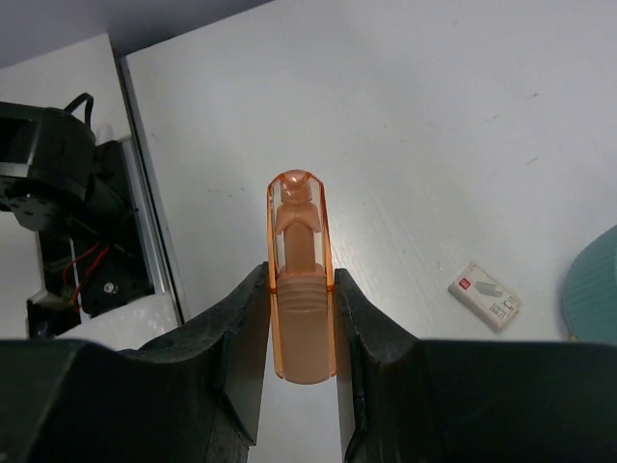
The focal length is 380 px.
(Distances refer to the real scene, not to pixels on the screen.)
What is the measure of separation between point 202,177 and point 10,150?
7.02 inches

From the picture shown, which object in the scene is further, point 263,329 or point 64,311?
point 64,311

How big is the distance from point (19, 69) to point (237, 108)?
12.74 inches

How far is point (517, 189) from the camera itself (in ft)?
1.244

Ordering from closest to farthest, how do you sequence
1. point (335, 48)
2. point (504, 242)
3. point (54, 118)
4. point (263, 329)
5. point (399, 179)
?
point (263, 329) < point (54, 118) < point (504, 242) < point (399, 179) < point (335, 48)

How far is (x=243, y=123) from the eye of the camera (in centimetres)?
44.8

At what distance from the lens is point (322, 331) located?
0.146 m

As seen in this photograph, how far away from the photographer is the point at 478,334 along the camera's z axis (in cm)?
33.0

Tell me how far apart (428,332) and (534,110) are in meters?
0.276

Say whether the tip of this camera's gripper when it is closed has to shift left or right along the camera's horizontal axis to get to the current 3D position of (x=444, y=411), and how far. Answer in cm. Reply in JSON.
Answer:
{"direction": "right", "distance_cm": 1.6}

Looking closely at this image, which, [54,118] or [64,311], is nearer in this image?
[54,118]

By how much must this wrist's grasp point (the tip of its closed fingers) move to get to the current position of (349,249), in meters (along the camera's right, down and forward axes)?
(0.038, 0.001, 0.223)

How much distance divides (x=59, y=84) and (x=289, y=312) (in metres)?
0.532

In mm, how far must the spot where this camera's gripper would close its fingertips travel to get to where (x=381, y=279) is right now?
220

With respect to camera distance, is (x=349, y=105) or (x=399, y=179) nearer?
(x=399, y=179)

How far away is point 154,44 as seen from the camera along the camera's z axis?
0.558 meters

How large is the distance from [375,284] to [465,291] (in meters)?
0.079

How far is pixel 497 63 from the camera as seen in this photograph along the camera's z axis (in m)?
0.445

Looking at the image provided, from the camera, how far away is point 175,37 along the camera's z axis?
20.49 inches

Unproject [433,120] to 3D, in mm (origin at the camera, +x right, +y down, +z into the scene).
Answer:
(131, -122, 422)

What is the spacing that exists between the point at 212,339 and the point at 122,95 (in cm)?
49.5

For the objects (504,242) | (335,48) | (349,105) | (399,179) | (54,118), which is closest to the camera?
(54,118)

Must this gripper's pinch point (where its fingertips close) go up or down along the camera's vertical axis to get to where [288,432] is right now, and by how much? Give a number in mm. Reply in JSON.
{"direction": "down", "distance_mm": 152}

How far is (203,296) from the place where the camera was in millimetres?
369

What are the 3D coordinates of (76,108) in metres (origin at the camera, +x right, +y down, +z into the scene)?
(-0.268, -0.134, 0.418)

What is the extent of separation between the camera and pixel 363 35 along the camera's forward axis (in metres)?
0.485

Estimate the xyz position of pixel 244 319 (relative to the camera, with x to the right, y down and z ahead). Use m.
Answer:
(-0.018, 0.022, 0.092)
